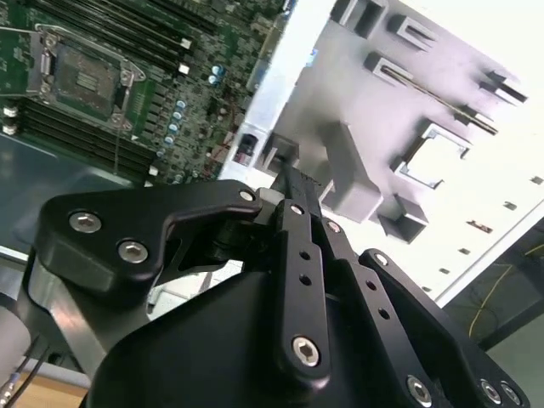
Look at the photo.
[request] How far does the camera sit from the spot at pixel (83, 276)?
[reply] It's about 67 mm away.
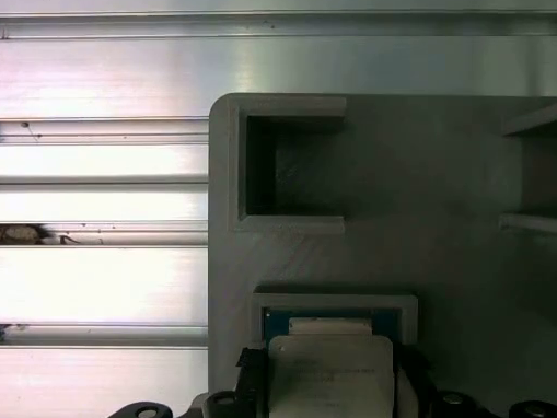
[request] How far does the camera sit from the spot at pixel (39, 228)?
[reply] It's about 177 mm away.
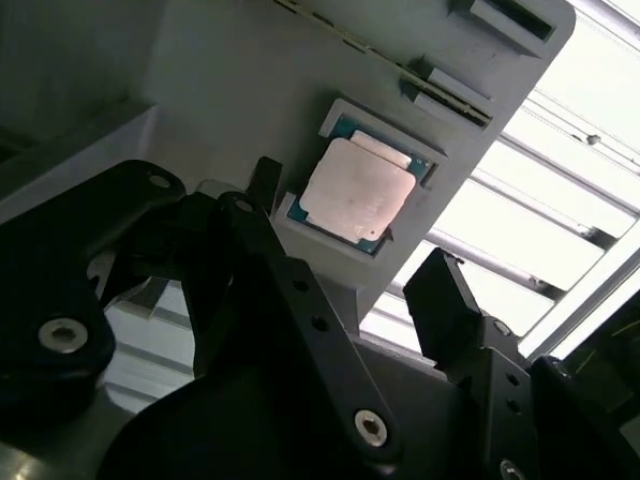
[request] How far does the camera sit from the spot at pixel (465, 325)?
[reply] It's about 119 mm away.
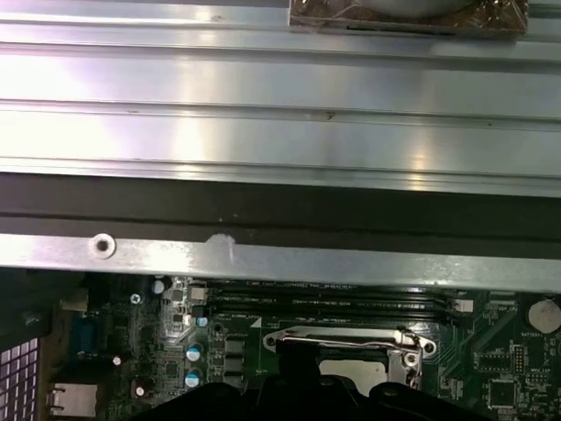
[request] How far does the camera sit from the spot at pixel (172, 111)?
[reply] It's about 255 mm away.
